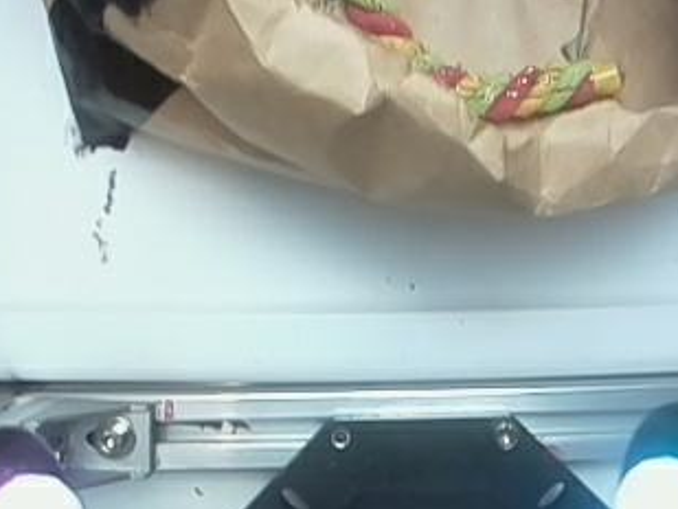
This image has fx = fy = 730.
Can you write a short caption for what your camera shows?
A colourful twisted rope rests on crumpled brown paper above a white surface, with a metal rail along the bottom.
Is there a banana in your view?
No, I don't see a banana.
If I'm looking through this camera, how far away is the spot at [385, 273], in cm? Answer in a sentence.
The spot at [385, 273] sits about 27.9cm away.
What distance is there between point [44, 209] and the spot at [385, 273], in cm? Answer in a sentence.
My estimate is 13.4cm.
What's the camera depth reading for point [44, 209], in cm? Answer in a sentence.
It's roughly 27.8cm from the lens.
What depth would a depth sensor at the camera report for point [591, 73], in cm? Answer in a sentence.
It's about 26.1cm away.
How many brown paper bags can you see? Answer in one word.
One
